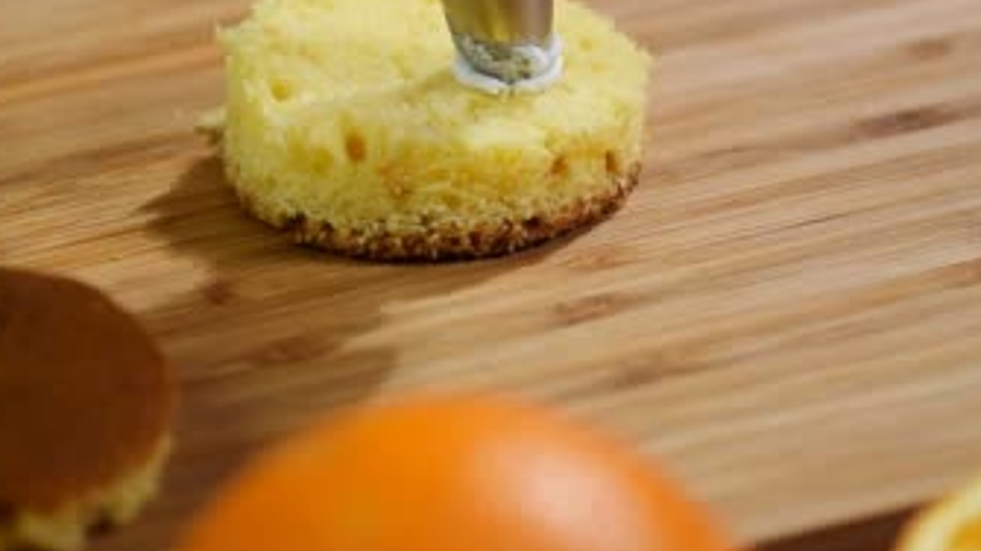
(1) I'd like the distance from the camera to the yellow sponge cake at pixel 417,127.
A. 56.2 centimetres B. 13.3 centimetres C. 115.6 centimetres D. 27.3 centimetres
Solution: A. 56.2 centimetres
